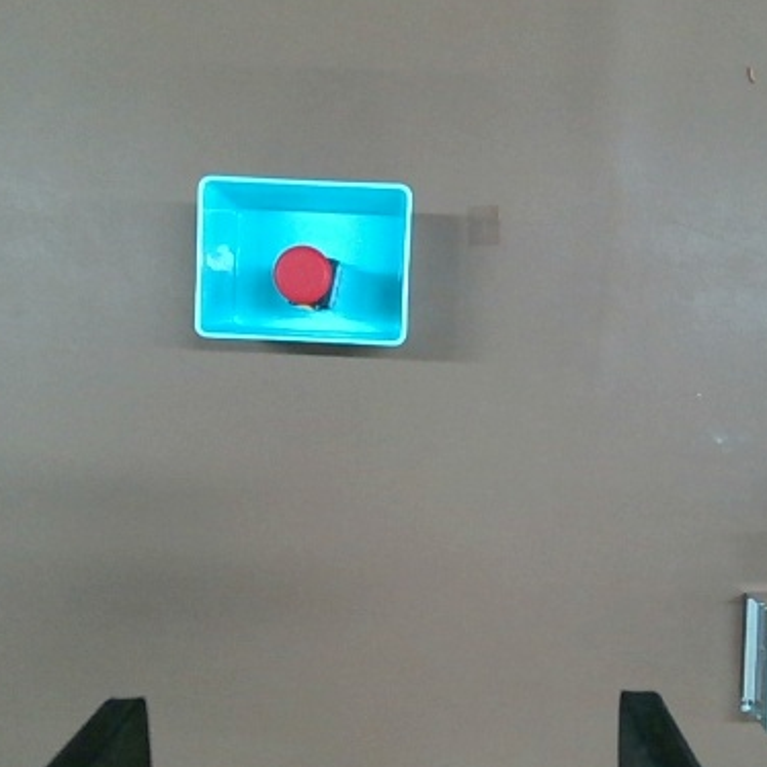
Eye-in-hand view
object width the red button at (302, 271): 0.040 meters.
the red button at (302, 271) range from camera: 0.527 meters.
